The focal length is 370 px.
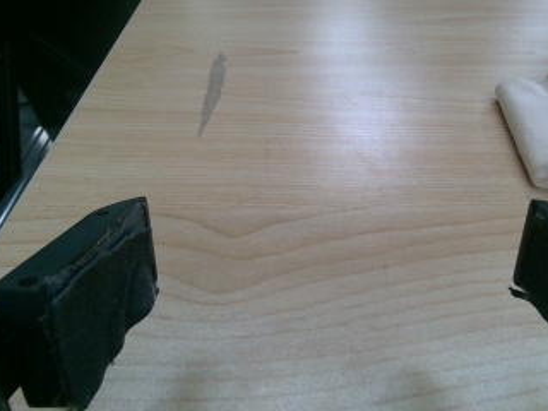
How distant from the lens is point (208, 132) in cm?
19.4

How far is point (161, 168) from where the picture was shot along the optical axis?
17.5 centimetres

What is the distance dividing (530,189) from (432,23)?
7.62 inches

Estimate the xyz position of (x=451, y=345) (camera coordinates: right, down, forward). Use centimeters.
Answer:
(5.8, 4.6, 11.8)

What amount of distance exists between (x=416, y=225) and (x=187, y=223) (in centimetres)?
9.5

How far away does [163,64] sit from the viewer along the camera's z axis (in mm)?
242

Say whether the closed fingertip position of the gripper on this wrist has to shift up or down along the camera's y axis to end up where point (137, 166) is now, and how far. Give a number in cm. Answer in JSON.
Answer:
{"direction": "up", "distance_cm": 2.5}

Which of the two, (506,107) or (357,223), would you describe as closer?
(357,223)

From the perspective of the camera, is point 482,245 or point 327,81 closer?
point 482,245

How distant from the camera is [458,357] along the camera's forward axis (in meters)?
0.115

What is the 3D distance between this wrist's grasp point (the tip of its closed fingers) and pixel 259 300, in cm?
3.7

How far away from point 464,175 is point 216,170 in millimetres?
118

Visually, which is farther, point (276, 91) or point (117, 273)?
point (276, 91)

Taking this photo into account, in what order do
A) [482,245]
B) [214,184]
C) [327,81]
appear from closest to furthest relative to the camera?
1. [482,245]
2. [214,184]
3. [327,81]

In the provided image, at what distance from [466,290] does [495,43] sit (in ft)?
0.760

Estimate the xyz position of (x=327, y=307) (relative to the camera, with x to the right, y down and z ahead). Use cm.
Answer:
(1.9, 3.5, 12.8)

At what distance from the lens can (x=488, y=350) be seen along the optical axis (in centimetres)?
11.6

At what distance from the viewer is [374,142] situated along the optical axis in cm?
18.9

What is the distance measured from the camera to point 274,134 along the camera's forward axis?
7.59 inches

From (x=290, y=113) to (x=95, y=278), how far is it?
158 mm

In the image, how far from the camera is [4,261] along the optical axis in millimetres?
142

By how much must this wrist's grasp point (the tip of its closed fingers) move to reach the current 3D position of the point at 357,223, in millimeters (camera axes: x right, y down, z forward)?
(18, 0, 40)

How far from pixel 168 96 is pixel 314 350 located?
0.163 metres

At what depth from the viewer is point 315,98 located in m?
0.216

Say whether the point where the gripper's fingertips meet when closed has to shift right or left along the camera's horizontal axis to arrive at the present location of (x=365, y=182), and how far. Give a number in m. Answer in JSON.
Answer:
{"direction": "right", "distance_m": 0.026}

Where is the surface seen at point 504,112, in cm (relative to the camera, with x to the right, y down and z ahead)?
(12.9, -5.2, 20.0)

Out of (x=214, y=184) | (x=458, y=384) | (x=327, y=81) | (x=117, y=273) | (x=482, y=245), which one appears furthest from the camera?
(x=327, y=81)
